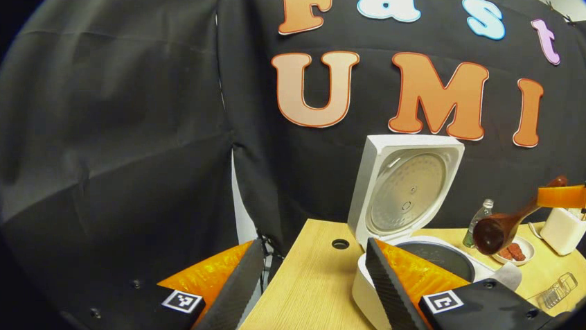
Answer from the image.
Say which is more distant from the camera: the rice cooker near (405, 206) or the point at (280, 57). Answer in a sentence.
The more distant is the point at (280, 57).
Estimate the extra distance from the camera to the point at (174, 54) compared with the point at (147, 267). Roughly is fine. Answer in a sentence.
The point at (174, 54) sits 10 cm further back.
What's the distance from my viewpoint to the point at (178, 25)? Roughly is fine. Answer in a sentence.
I'd estimate 60 cm.
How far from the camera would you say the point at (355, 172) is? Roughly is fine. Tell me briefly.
Depth: 83 cm.
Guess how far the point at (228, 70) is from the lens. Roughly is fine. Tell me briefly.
Close to 88 cm.
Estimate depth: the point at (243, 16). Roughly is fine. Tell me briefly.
Somewhere near 79 cm.
